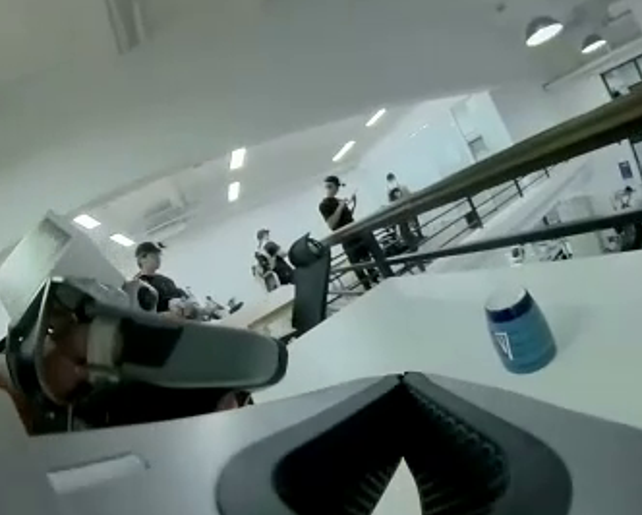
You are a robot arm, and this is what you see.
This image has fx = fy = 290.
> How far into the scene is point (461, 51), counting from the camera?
3.25m
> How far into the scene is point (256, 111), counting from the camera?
2.73m
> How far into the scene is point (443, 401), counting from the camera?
0.08m
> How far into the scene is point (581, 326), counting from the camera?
0.28m
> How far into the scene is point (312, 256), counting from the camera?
1.75m
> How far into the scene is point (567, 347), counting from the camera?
0.27m
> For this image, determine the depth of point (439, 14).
2.82m
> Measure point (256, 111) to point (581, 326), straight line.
3.04m
